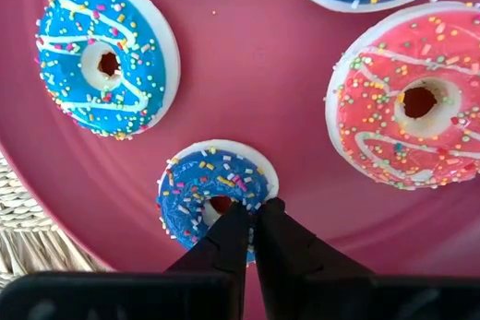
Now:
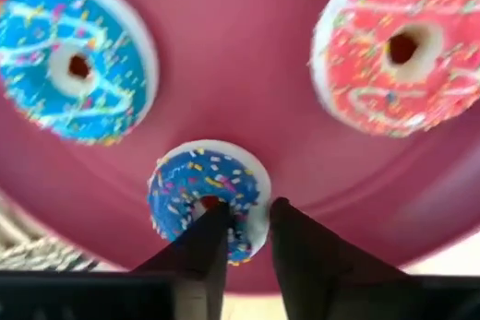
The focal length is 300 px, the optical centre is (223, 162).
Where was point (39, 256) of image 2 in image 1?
hidden
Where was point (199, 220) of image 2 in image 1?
on the gripper
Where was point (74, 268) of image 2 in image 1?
hidden
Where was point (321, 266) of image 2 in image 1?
on the gripper
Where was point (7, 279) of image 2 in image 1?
on the gripper
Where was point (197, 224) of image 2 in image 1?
on the gripper
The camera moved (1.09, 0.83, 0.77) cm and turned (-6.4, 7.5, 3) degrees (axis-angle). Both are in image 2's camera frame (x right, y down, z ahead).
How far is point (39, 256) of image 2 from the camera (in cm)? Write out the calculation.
Match in image 1: hidden, so can't triangulate
Estimated depth ≈ 15.6 cm
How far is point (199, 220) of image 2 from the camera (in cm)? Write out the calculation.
Match in image 1: it moves with the camera, so can't triangulate
Estimated depth ≈ 8.4 cm
